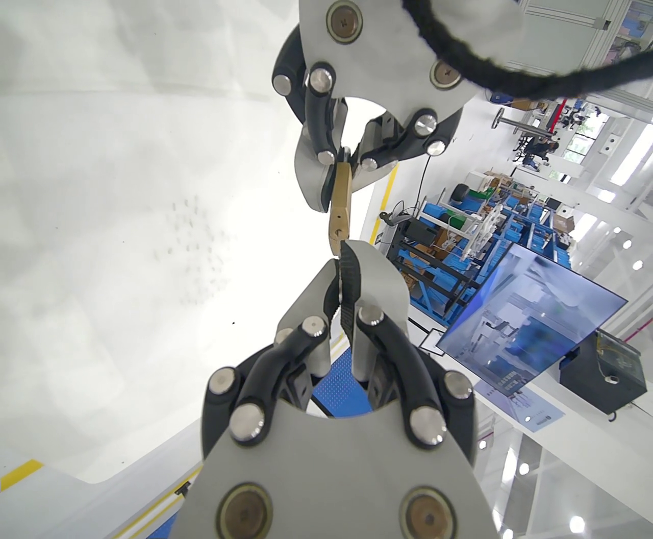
### Estimate the camera's range to the point at <205, 299>. Give it in m. Reply in plain English.
Approximately 0.31 m.

### Estimate the camera's range to the point at <463, 331>. Give it in m. Reply in plain English.
Approximately 2.28 m.

### Estimate the camera's range to the point at <278, 96>. Give it in m. Reply in plain English.
Approximately 0.24 m.

### Estimate the camera's range to the point at <573, 214>. Give it in m. Reply in plain English.
Approximately 5.26 m.

### Estimate the camera's range to the point at <473, 305>. Give it in m. Reply in plain English.
Approximately 2.10 m.

### Estimate the camera's range to the point at <364, 277>. Give it in m. Reply in plain English.
Approximately 0.10 m.

